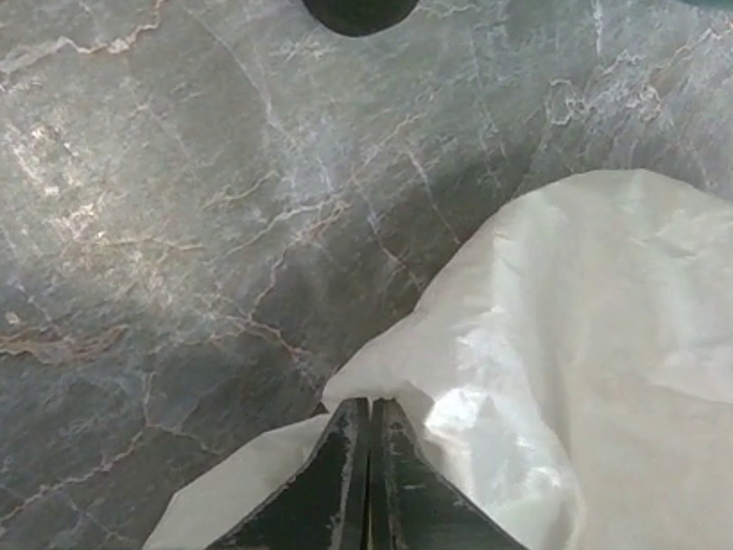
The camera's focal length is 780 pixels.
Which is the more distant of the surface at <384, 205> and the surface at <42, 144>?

the surface at <384, 205>

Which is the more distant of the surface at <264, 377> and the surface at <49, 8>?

the surface at <264, 377>

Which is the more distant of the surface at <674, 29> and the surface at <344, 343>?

the surface at <674, 29>

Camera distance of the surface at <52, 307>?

roughly 11.9 cm

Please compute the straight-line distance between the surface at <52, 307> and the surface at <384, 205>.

roughly 6.6 cm

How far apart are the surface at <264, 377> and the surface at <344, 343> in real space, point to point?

roughly 1.9 cm

